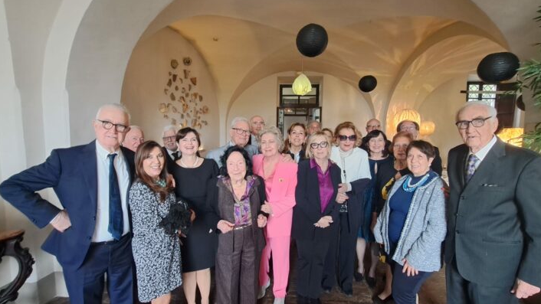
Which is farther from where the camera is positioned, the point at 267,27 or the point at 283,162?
the point at 267,27

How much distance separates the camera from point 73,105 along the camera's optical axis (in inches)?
108

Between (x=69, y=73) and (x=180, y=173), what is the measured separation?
1654 millimetres

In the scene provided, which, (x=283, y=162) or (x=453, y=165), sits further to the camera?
(x=283, y=162)

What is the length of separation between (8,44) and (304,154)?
9.66ft

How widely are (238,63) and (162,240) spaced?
6.37 metres

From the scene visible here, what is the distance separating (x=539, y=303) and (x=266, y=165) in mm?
3109

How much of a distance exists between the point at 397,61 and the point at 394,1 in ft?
11.3

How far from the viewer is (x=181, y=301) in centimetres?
280

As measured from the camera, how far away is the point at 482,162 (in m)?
1.62

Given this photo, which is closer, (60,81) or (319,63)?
(60,81)

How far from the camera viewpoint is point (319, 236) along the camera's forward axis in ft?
8.05

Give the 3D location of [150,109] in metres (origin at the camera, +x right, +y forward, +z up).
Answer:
(-2.33, 5.23, 0.84)

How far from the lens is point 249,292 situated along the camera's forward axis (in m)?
2.18

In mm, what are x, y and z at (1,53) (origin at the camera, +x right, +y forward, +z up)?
(-2347, 2386, 856)

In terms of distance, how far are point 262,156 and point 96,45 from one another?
2138mm

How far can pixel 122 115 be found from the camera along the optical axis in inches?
72.5

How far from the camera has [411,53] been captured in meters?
6.72

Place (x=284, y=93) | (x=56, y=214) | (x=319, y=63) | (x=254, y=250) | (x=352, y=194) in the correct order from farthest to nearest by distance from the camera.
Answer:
(x=284, y=93) → (x=319, y=63) → (x=352, y=194) → (x=254, y=250) → (x=56, y=214)

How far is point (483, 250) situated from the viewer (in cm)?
162

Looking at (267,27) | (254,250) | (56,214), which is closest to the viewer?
(56,214)

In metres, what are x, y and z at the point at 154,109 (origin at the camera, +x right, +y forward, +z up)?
(-2.30, 5.33, 0.84)

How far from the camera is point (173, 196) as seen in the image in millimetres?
2014
